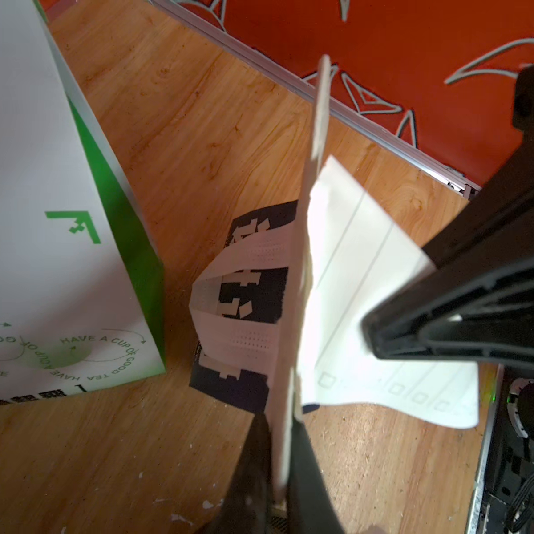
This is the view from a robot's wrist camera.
> In which direction, left or right, would the white-and-green bag located at (6, 232) travel across the frame if it were taken away from the middle?
Left
> Which vertical line of a 3x3 composition grid lies closer to the white takeout receipt located at (349, 277): right or left?
Right
